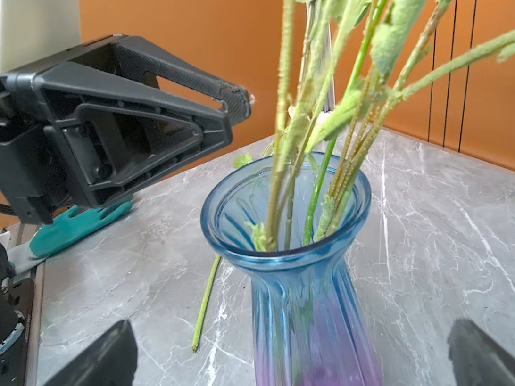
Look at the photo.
1. Checking alignment with the vase @ x=317, y=366: does the arm go left or right?
1: right 2: left
1: right
2. Where along the depth axis is the vase @ x=317, y=366, counting from the camera?
1: 85.9 centimetres 2: 10.1 centimetres 3: 42.0 centimetres 4: 20.6 centimetres
4: 20.6 centimetres
3. In the wrist-mounted camera's picture, how far above or below the tool's aim does the vase @ x=317, y=366 appear?
1: up: 11.8 centimetres 2: down: 11.8 centimetres
2: down: 11.8 centimetres
